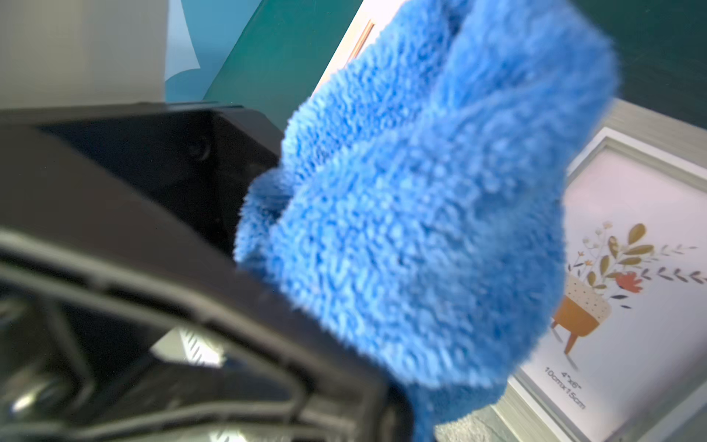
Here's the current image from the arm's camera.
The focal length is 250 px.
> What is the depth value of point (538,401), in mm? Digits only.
156
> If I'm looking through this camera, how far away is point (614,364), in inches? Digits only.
5.8
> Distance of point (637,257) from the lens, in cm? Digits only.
15.3
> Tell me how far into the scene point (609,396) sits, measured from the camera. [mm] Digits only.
144
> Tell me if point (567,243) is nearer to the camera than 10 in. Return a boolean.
true
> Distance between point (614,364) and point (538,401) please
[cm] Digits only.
4.8
